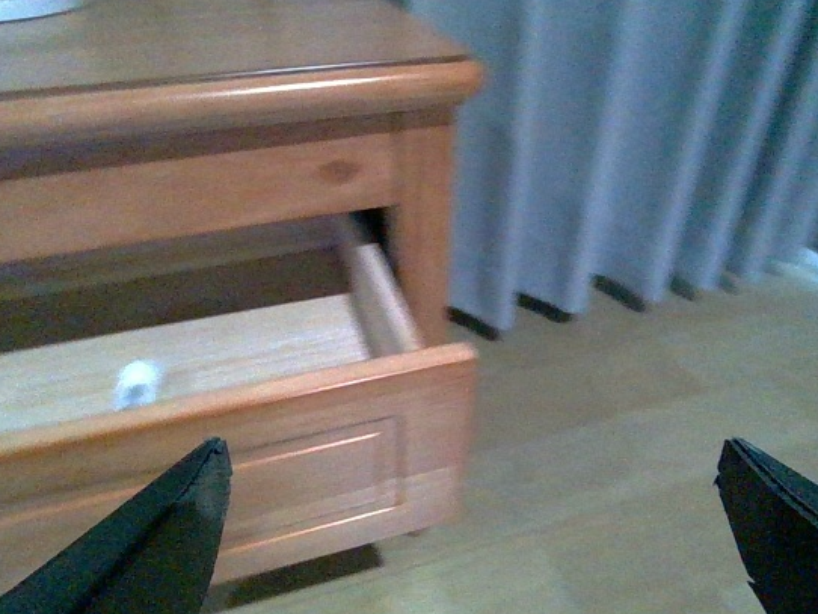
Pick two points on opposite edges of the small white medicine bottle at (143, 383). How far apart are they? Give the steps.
True size ≈ 2.9 cm
Edge pixels: (116, 383), (159, 383)
Size in pixels = 159 - 116 = 43 px
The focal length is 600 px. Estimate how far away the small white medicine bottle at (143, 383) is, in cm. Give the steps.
Depth = focal length · true size / size in pixels = 600 · 2.9 / 43 = 40.5 cm
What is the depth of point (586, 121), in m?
0.789
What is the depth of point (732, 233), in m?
1.038
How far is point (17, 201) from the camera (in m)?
0.332
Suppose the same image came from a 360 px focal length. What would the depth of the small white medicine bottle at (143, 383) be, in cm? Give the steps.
Depth = focal length · true size / size in pixels = 360 · 2.9 / 43 = 24.3 cm
